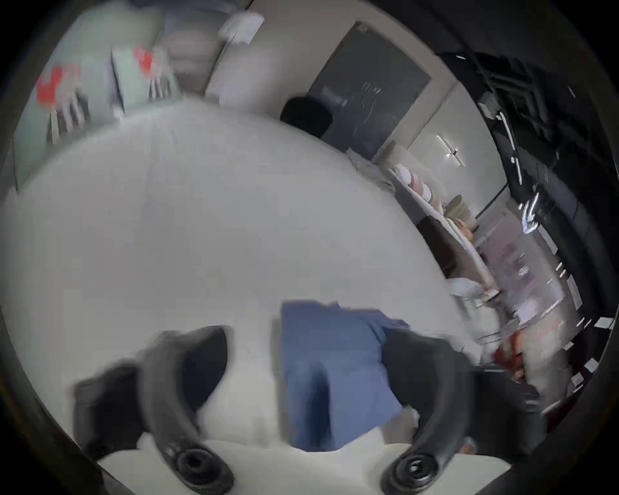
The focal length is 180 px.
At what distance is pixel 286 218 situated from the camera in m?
0.335

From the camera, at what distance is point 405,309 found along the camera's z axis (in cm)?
34.5

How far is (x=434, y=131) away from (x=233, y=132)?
11.124ft

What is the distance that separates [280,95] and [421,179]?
103.83 inches

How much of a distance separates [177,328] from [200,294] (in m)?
0.047

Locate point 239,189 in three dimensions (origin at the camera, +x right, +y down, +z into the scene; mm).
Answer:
(-135, -109, 322)

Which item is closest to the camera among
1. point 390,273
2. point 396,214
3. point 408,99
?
point 390,273

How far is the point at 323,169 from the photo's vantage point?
655 mm

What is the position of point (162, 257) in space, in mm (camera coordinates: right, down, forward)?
(-172, 12, 169)

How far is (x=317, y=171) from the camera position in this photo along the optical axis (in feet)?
1.975

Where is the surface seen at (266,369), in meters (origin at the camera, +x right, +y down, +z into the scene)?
(-0.043, 0.122, 0.154)

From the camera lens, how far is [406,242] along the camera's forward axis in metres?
0.608

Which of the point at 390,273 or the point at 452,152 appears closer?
the point at 390,273

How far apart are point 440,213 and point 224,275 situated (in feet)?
12.224

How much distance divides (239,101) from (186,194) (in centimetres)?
249.7

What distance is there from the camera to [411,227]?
816 millimetres

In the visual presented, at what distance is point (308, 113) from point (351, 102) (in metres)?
1.157

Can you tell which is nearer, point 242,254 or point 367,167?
point 242,254

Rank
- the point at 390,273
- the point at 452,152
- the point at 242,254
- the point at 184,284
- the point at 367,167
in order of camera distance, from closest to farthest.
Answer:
the point at 184,284, the point at 242,254, the point at 390,273, the point at 367,167, the point at 452,152

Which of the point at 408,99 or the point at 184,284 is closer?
the point at 184,284

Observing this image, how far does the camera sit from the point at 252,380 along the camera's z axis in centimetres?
13.9

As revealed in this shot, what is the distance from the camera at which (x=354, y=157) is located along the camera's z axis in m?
1.080

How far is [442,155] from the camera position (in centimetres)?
258.5
